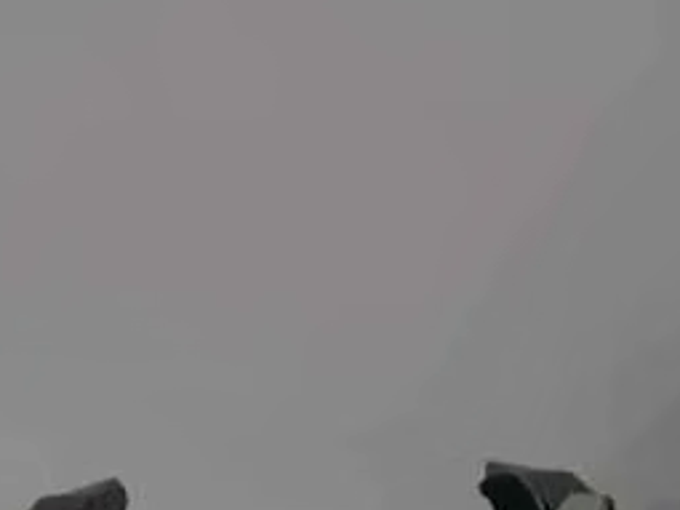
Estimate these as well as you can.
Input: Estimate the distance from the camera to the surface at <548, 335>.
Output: approx. 0.624 m
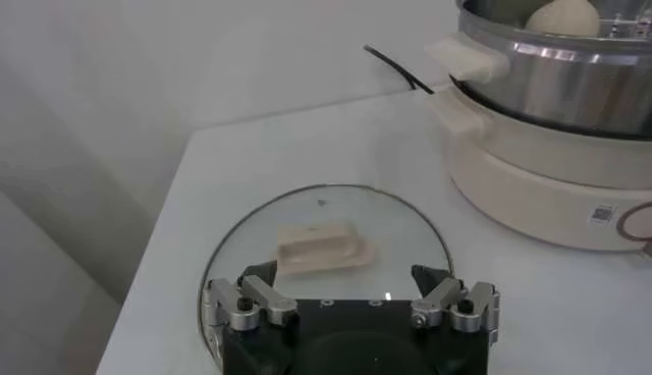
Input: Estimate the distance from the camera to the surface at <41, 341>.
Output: approx. 0.563 m
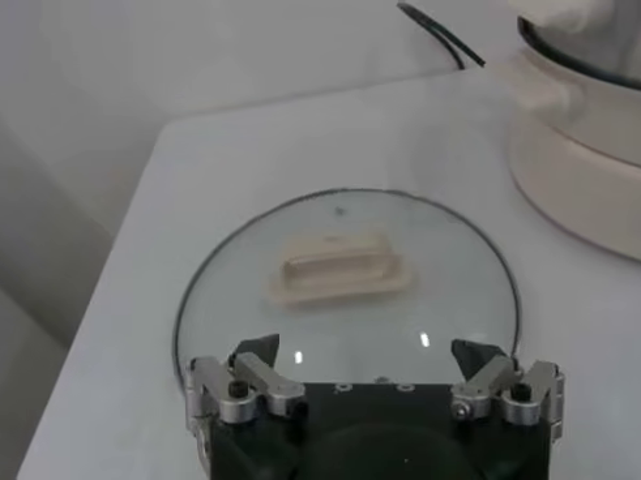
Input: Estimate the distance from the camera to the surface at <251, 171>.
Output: approx. 0.520 m
